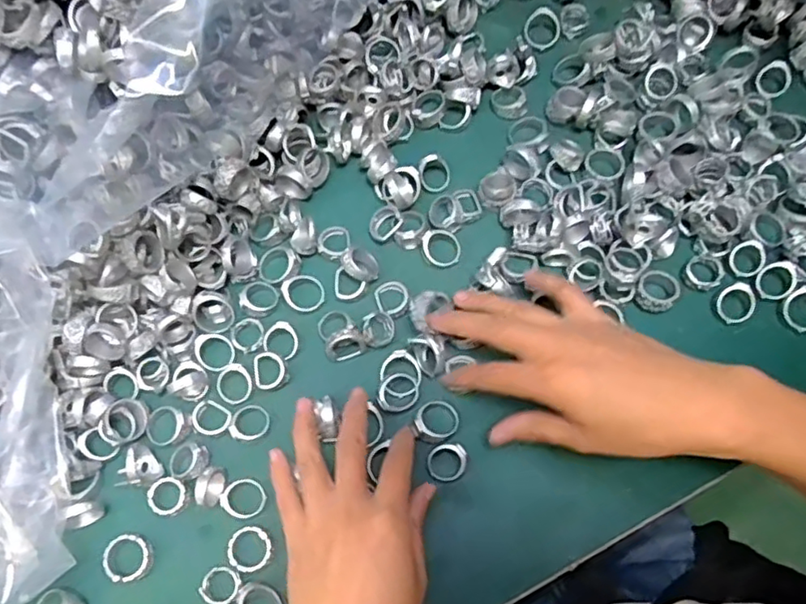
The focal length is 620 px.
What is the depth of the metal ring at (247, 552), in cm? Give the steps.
Opposite edges: (250, 526), (250, 574)
True span ≈ 2.7 cm
Span in pixels = 574 - 526 = 48 px
Depth = focal length * true span / span in pixels = 620 * 2.7 / 48 = 34.9 cm
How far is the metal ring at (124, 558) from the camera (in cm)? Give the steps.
Opposite edges: (102, 558), (153, 558)
True span ≈ 3.0 cm
Span in pixels = 153 - 102 = 51 px
Depth = focal length * true span / span in pixels = 620 * 3.0 / 51 = 36.5 cm
